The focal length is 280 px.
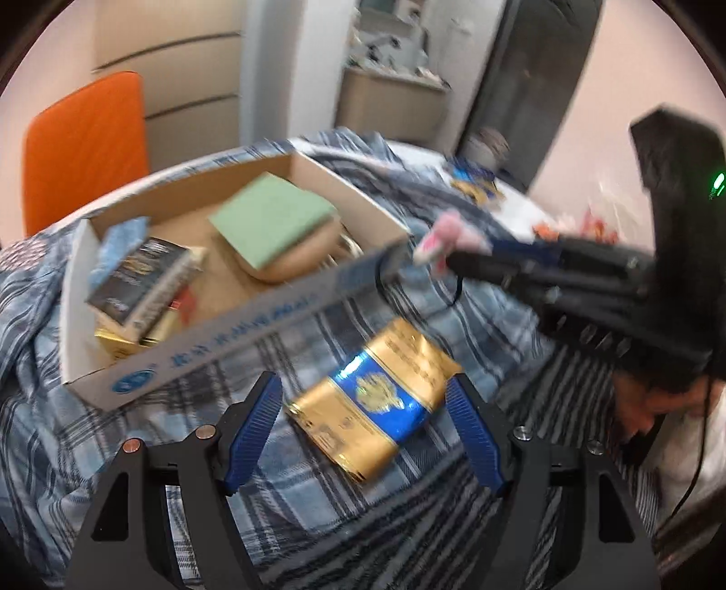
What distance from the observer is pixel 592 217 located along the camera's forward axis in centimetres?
26.2

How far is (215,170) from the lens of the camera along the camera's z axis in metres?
0.228

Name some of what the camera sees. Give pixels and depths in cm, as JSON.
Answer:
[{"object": "gold-and-blue foil packet", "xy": [376, 400], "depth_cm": 13.6}]

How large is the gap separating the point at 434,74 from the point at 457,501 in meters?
2.201

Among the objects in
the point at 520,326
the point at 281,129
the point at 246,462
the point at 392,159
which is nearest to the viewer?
the point at 246,462

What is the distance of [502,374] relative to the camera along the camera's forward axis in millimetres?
175

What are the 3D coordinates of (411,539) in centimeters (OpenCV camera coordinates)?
(2.3, 10.9, 9.2)

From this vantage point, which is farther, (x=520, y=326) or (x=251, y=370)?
(x=520, y=326)

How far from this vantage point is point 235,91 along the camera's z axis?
2.254 feet

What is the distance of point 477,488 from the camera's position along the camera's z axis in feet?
0.372

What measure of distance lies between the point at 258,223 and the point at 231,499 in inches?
7.04

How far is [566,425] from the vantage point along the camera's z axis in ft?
0.387

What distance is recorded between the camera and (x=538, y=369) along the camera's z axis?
0.162 metres

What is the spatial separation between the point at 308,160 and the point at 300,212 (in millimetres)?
109

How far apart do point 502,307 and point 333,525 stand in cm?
21.0

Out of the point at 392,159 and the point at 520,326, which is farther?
the point at 392,159

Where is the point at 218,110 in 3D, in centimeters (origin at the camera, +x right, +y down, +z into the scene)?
(-49.8, -67.1, 70.1)

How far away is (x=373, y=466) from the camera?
0.118m
